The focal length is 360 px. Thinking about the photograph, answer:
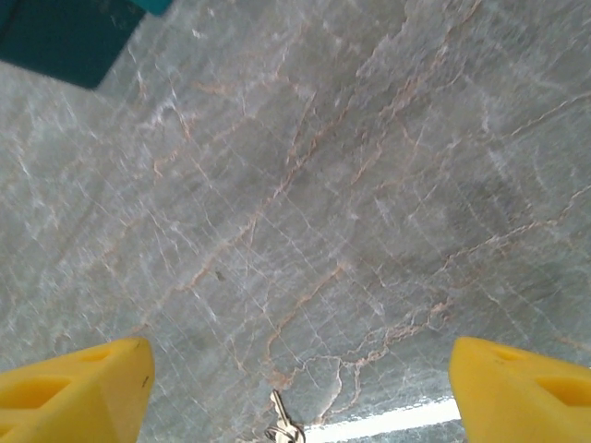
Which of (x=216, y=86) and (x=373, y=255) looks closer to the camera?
(x=373, y=255)

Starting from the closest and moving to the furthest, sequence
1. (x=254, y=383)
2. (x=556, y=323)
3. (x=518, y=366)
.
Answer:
(x=518, y=366), (x=556, y=323), (x=254, y=383)

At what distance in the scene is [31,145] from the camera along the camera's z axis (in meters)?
0.271

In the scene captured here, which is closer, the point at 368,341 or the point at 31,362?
the point at 368,341

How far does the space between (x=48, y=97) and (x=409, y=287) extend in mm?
280

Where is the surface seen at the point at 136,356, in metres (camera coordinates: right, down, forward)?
(-0.039, 0.033, 0.086)

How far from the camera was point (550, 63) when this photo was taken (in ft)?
0.420

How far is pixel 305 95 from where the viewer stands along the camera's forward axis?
17.1 centimetres

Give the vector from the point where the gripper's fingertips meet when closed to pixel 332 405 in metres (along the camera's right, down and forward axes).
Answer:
(0.015, 0.052, 0.074)

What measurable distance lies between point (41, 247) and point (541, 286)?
1.030 ft

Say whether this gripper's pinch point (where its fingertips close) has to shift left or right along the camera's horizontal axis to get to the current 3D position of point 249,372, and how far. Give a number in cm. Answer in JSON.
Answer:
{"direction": "left", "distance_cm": 2.6}

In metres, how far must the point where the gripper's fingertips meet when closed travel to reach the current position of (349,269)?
0.074

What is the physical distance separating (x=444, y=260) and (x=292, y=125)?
0.302 feet

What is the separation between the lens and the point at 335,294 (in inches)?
6.53

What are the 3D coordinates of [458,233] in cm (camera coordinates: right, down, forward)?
(6.3, 0.6, 14.3)

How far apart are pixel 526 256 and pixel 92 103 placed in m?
0.263

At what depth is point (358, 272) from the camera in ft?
0.528

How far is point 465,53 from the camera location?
0.460 ft

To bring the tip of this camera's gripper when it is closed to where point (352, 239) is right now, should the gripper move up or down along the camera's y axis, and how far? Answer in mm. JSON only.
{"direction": "up", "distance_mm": 26}

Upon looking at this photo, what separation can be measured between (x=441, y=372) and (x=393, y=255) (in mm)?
51

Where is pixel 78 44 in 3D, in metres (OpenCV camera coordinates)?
(-0.127, -0.100, 0.206)

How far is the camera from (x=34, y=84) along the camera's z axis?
26.9cm

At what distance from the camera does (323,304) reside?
0.169 metres

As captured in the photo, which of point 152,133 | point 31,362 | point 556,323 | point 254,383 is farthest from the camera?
point 31,362

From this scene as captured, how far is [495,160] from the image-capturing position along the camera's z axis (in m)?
0.136

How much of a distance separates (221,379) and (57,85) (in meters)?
0.233

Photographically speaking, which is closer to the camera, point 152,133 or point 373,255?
point 373,255
